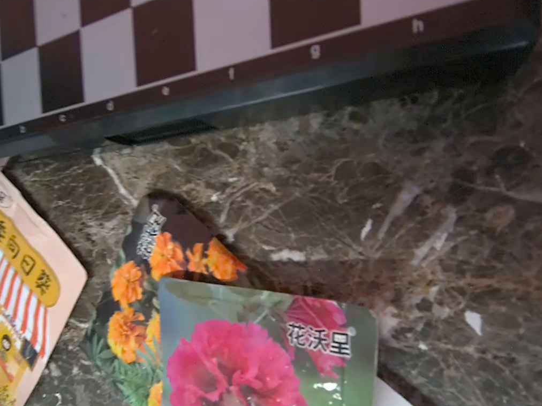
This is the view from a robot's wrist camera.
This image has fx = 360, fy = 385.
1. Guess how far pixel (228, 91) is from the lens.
5.6 inches
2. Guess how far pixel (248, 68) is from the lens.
5.5 inches
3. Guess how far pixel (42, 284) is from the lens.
8.7 inches
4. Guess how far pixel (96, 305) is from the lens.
8.2 inches
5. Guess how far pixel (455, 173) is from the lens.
5.4 inches
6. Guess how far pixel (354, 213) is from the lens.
6.0 inches
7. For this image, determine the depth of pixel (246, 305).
6.1 inches
